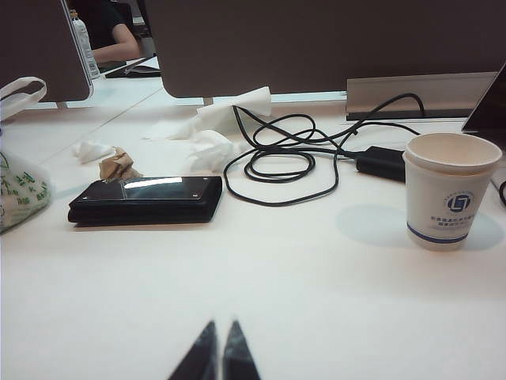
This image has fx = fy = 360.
Tell me the actual length of the black wallet-like case at (146, 200). Reply in plain English.
The longest side of the black wallet-like case at (146, 200) is approximately 18.1 cm.
Give me the depth of the black wallet-like case at (146, 200). Reply in plain English.
The camera is separated from the black wallet-like case at (146, 200) by 42.7 cm.
